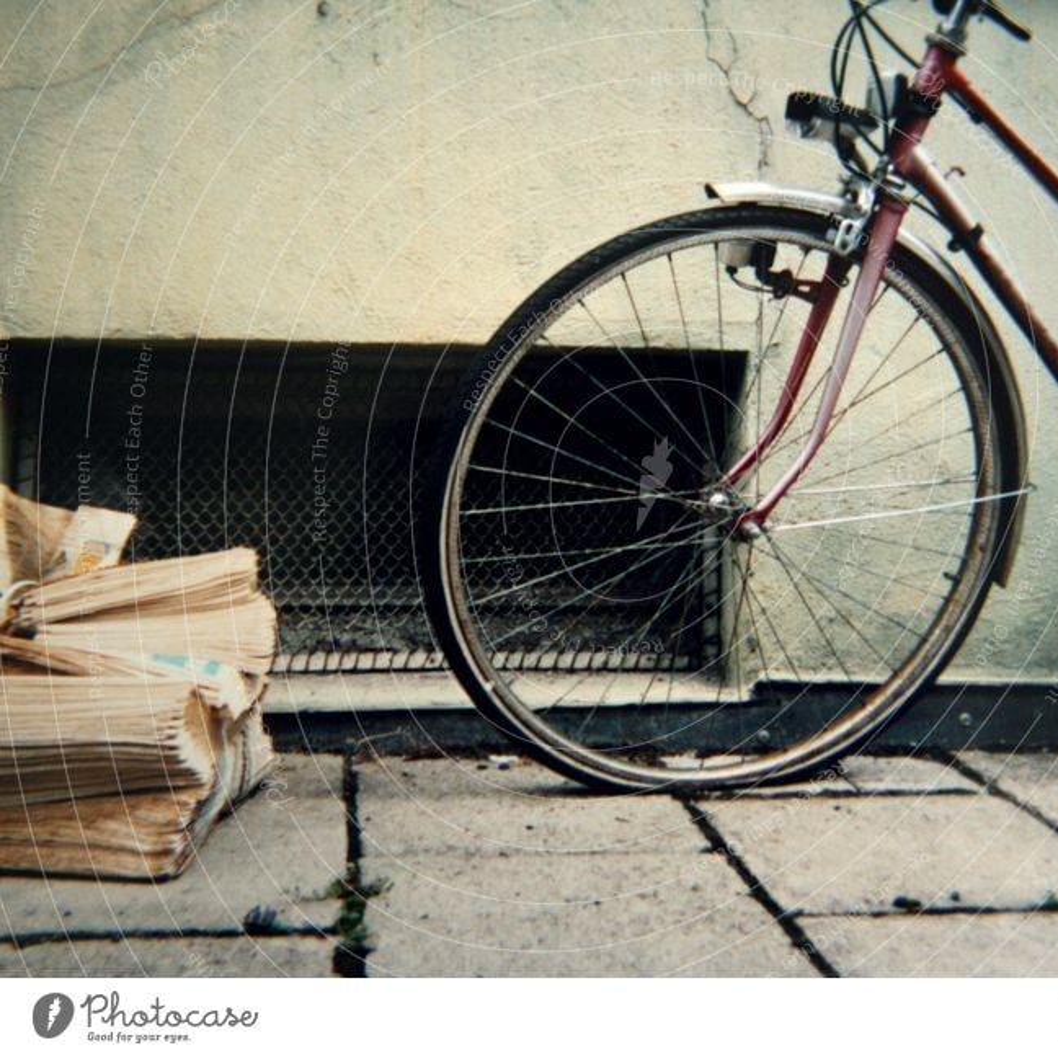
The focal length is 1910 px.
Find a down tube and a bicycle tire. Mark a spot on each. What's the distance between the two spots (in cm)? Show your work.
Down tube: at (1049, 346), depth ≈ 206.8 cm
Bicycle tire: at (729, 593), depth ≈ 231.3 cm
Difference across the image ≈ 43.6 cm
Depth difference = 231.3 - 206.8 = 24.5 cm
Total distance = √(difference across the image² + depth difference²) = √(43.6² + 24.5²) = 50.0 cm
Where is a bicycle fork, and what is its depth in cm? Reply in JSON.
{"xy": [805, 356], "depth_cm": 198.7}
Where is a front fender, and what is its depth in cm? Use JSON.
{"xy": [959, 314], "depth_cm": 201.1}
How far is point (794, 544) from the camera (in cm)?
230.5
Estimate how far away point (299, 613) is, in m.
2.349
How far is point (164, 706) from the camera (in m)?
1.765
